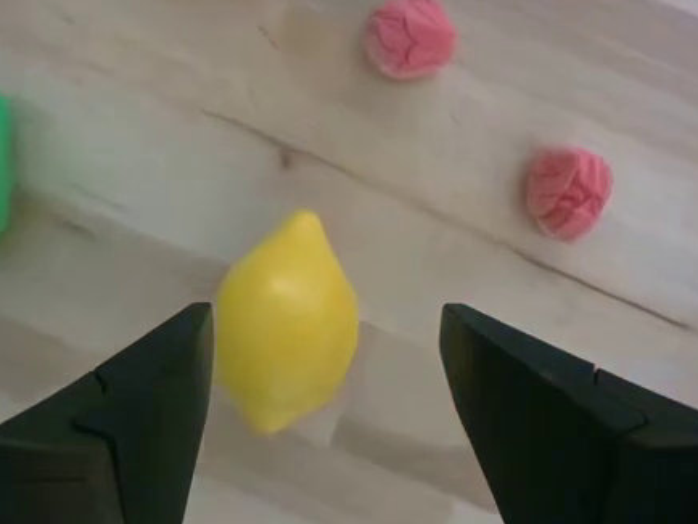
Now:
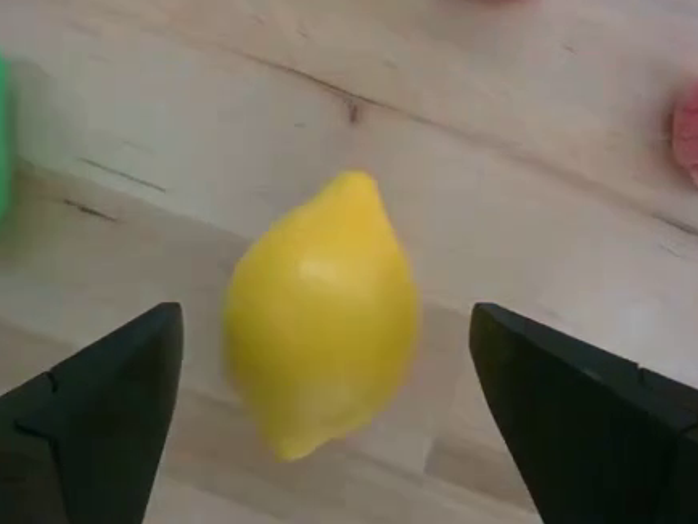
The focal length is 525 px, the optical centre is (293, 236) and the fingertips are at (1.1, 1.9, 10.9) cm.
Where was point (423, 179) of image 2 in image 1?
[342, 216]
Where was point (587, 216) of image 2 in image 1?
[464, 250]
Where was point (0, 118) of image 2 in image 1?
[5, 153]
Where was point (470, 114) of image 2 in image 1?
[379, 168]
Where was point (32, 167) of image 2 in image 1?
[28, 189]
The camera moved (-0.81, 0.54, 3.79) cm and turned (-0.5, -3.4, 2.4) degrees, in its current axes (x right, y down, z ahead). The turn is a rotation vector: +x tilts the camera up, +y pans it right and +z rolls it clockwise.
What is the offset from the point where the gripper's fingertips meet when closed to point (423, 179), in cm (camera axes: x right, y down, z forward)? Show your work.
Same point in image 1: (342, 216)
Lens distortion: small
Without the rotation = (342, 216) rotated by (0.5, 3.4, -2.4) degrees = (373, 209)
Shift in x = 373 − 423 = -50 px
Pixels from centre = 373 − 293 = 80 px
Depth = (focal length × move right − pixels from centre × move ahead) ÷ shift = (525 × (-0.81) − 80 × 3.79) ÷ (-50) = (-425.25 − 303.2) ÷ (-50) = -728.45 ÷ (-50) = 14.6 cm
Right of the camera = (x − centre x) × depth ÷ focal length = (423 − 293) × 14.6 ÷ 525 = 3.6 cm
Down from the camera = (y − centre y) × depth ÷ focal length = (179 − 236) × 14.6 ÷ 525 = -1.6 cm
From the fingertips = (right, down, depth) − fingertips = (3.6, -1.6, 14.6) − (1.1, 1.9, 10.9) = (2.5, -3.5, 3.7) cm
Is that point where the fingertips would close? no
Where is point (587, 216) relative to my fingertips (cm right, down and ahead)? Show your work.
Same point in image 1: (464, 250)
Lens distortion: small
Without the rotation = (464, 250) rotated by (0.5, 3.4, -2.4) degrees = (499, 238)
Shift in x = 499 − 587 = -88 px
Pixels from centre = 499 − 293 = 206 px
Depth = (focal length × move right − pixels from centre × move ahead) ÷ shift = (525 × (-0.81) − 206 × 3.79) ÷ (-88) = (-425.25 − 780.74) ÷ (-88) = -1205.99 ÷ (-88) = 13.7 cm
Right of the camera = (x − centre x) × depth ÷ focal length = (587 − 293) × 13.7 ÷ 525 = 7.7 cm
Down from the camera = (y − centre y) × depth ÷ focal length = (216 − 236) × 13.7 ÷ 525 = -0.5 cm
From the fingertips = (right, down, depth) − fingertips = (7.7, -0.5, 13.7) − (1.1, 1.9, 10.9) = (6.6, -2.4, 2.8) cm
Is that point where the fingertips would close? no
